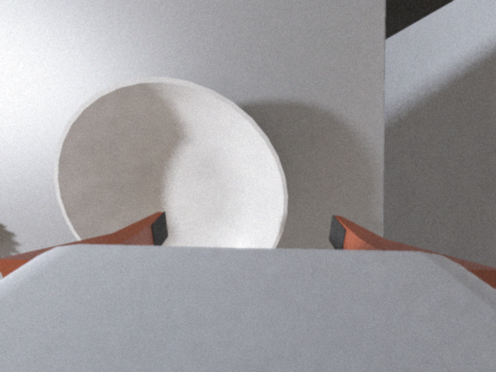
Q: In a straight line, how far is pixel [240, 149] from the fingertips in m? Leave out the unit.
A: 0.066
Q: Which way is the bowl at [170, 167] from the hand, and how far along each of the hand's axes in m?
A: left: 0.069 / up: 0.021 / forward: 0.066
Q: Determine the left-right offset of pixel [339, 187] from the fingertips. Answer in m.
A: right: 0.081
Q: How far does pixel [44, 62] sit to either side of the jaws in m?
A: left: 0.160
